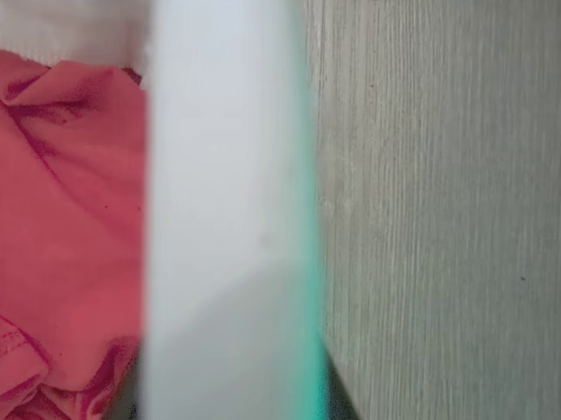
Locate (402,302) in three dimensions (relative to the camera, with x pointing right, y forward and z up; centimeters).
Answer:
(6.4, 24.2, -4.9)

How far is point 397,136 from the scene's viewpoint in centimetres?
23.6

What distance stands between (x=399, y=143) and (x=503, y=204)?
0.062m

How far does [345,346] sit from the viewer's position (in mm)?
243

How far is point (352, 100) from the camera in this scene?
9.36 inches

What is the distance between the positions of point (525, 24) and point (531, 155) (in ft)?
0.226

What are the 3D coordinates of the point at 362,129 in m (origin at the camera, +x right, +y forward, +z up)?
(0.044, 0.238, 0.045)

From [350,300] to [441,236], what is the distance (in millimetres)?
60

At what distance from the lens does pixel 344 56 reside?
0.238 metres

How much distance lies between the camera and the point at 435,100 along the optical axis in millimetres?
235

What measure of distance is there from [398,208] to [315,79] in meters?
0.085

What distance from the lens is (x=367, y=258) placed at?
0.783 ft

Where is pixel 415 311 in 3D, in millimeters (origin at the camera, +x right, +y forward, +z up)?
(72, 246, -54)

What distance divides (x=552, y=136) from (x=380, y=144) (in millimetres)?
86

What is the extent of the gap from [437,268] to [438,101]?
0.294 ft

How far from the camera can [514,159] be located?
0.234 m

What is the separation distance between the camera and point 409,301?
244 millimetres

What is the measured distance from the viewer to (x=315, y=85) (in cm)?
24.0
